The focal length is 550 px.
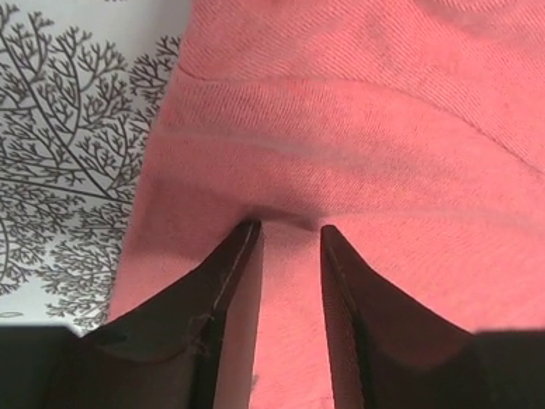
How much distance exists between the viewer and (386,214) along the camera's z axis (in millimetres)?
158

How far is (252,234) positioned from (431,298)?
8.9cm

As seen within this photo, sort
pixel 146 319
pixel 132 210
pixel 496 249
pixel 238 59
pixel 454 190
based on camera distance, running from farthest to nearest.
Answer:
pixel 496 249 → pixel 454 190 → pixel 132 210 → pixel 238 59 → pixel 146 319

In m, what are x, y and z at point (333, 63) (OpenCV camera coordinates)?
(0.014, -0.031, 0.121)

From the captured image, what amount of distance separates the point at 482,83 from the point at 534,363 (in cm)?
11.7

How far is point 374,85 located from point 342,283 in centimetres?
5.2

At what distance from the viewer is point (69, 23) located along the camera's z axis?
0.102m

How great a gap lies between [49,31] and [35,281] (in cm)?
7.1

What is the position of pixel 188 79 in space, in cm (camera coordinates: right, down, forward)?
(-1.8, -2.6, 11.5)

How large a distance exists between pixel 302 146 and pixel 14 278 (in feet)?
0.264

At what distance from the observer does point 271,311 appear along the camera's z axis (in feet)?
0.576

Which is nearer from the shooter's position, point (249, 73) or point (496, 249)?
point (249, 73)

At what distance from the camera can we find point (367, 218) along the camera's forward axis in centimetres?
15.8

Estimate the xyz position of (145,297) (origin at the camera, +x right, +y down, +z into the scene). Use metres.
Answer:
(-0.036, 0.026, 0.158)

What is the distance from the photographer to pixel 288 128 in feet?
0.425

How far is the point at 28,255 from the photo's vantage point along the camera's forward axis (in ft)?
0.456

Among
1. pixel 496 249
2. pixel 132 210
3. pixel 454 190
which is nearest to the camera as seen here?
pixel 132 210

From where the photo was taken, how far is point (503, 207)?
16.9 cm

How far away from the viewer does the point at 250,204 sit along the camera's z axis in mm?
146

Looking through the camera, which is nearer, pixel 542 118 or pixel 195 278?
pixel 195 278

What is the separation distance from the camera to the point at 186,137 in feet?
0.415

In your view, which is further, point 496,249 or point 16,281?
point 496,249

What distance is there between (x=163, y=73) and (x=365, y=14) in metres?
0.044
